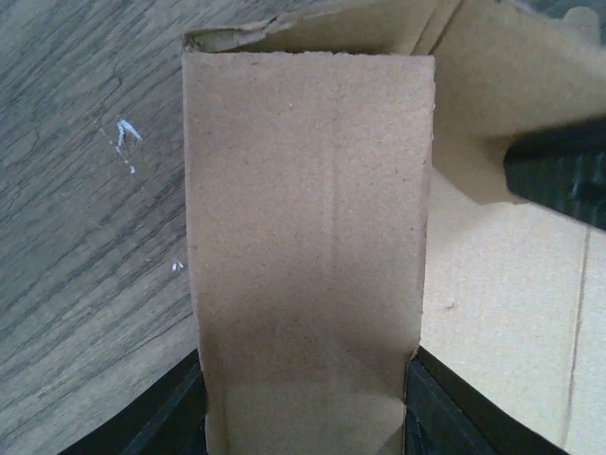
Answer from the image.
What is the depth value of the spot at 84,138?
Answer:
Estimated at 16 cm.
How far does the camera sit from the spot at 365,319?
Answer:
8 cm, roughly.
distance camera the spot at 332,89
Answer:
Somewhere near 7 cm.
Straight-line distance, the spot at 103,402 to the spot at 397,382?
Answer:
Close to 16 cm.
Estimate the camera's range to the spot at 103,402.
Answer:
Roughly 18 cm from the viewpoint.
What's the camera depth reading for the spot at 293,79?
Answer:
Approximately 7 cm.
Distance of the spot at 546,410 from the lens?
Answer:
17 cm or so.
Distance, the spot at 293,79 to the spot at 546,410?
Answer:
It comes to 19 cm.
